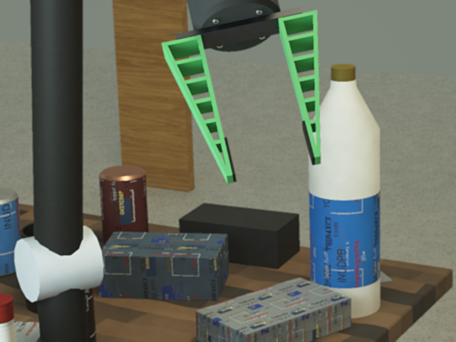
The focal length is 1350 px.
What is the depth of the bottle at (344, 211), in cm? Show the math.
Real span ≈ 28.5 cm
Edge pixels: (344, 64), (344, 294)
Span in the image = 294 - 64 = 230 px
Distance = focal length × real span / span in the image = 1350 × 28.5 / 230 = 167.3 cm
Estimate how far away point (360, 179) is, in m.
1.633
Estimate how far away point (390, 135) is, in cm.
515.0
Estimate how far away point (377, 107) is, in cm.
557.9
